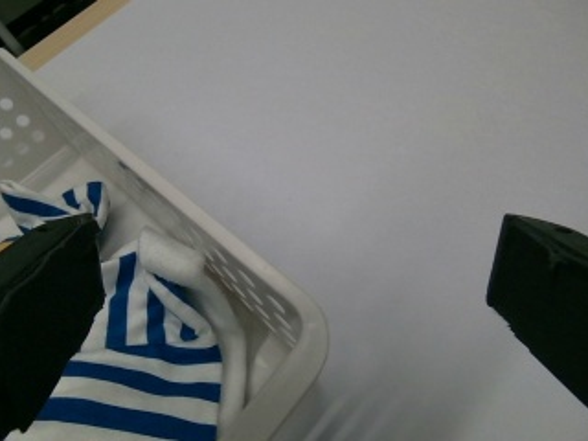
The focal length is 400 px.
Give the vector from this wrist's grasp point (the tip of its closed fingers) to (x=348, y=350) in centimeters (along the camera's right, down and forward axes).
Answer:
(2.4, 5.5, 7.9)

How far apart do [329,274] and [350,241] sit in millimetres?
22

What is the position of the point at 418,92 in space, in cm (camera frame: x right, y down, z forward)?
(8.1, -8.5, 27.1)

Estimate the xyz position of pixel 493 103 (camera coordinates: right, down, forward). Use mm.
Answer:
(122, -72, 254)

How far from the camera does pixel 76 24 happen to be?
456 millimetres

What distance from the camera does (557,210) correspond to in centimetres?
21.2

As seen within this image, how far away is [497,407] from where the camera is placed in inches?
6.76

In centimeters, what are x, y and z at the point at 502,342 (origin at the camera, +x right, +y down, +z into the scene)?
(9.3, 5.5, 18.4)

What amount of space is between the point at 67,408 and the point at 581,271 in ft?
0.601

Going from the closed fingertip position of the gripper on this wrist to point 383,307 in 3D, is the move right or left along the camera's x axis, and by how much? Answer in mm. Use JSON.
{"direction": "right", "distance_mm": 42}

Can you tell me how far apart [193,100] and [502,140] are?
217mm

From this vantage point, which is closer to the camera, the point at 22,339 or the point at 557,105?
the point at 22,339

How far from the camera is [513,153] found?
0.765 feet

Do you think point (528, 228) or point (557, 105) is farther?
point (557, 105)

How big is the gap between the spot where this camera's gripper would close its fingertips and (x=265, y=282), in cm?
1.7

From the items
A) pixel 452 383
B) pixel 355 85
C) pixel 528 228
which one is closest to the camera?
pixel 528 228

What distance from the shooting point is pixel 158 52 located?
354 mm

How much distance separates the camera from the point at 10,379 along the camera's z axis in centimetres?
5.8

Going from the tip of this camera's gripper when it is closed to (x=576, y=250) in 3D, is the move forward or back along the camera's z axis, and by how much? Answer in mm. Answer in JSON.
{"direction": "back", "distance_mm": 40}

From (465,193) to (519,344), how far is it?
0.268 ft

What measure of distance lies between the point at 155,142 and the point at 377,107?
16.2 centimetres

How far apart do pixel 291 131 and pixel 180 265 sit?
138 millimetres

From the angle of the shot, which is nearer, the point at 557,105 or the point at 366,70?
the point at 557,105

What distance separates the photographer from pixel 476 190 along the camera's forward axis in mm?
225

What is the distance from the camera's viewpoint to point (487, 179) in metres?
0.228

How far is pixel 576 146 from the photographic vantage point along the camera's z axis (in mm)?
230

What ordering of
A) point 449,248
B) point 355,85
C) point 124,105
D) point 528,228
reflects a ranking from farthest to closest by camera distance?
point 124,105
point 355,85
point 449,248
point 528,228
